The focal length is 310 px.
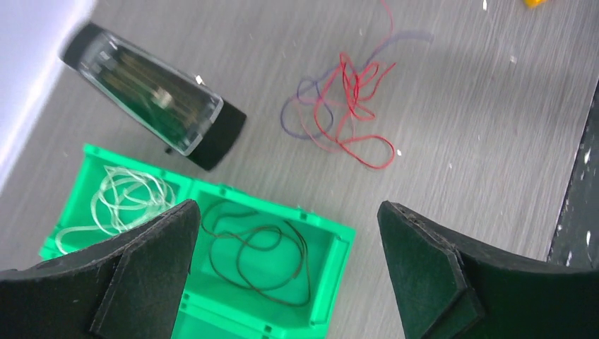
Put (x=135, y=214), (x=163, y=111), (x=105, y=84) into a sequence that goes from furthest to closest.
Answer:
(x=135, y=214) > (x=163, y=111) > (x=105, y=84)

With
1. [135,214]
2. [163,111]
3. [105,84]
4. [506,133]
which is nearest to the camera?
[105,84]

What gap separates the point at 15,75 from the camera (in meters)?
0.439

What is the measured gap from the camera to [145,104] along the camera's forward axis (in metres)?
0.276

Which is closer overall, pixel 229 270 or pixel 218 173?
pixel 229 270

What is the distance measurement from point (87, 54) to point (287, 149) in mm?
232

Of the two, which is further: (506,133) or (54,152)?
(54,152)

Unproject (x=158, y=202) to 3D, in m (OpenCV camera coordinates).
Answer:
(-0.186, 0.043, 0.401)

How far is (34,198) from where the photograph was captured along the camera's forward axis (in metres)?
0.434

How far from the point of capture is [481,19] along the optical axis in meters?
0.395

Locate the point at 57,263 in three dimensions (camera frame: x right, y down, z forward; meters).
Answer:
(-0.061, 0.023, 0.076)

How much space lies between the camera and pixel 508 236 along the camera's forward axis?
34.8 centimetres

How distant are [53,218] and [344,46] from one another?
1.543 ft

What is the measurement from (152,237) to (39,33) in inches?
21.17

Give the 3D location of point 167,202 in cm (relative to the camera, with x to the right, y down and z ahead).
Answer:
(-17.4, 4.2, 40.0)

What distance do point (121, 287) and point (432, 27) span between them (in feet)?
1.474

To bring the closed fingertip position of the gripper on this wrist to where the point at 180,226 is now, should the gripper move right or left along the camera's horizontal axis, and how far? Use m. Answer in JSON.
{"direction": "left", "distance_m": 0.045}

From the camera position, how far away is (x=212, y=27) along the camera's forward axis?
0.443 m

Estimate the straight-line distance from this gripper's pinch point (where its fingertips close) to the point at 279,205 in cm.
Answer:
16.2

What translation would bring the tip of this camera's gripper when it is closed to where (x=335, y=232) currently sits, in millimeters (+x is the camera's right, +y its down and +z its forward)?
(41, 46, 170)

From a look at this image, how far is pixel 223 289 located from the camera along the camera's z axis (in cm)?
35.0

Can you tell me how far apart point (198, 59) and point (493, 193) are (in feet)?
1.394

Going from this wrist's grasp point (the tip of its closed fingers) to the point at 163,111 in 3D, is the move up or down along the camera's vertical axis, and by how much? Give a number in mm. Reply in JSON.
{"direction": "up", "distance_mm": 75}

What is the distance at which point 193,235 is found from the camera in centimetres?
14.0

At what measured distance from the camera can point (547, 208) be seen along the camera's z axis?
347mm

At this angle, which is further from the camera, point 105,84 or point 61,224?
point 61,224

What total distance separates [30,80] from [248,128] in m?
0.351
